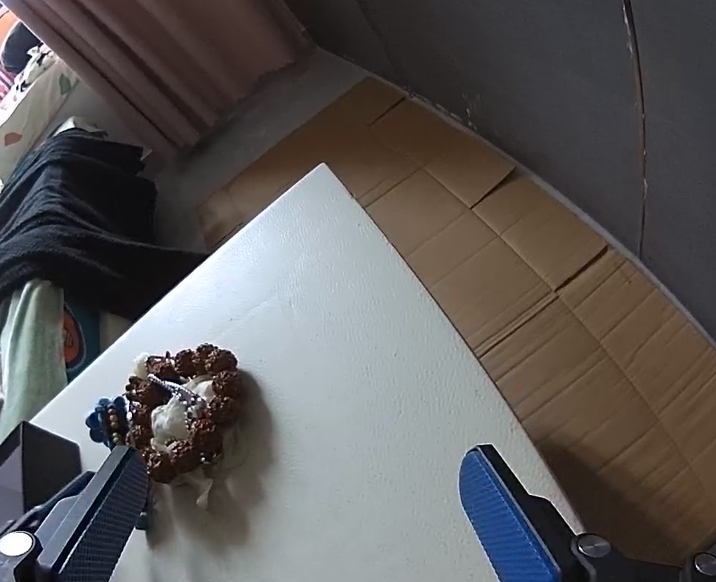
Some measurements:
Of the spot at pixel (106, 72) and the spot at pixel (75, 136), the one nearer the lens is the spot at pixel (75, 136).
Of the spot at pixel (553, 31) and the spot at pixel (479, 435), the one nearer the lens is the spot at pixel (479, 435).
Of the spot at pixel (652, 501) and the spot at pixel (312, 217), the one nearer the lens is the spot at pixel (312, 217).
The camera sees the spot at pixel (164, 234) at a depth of 132.0 centimetres.
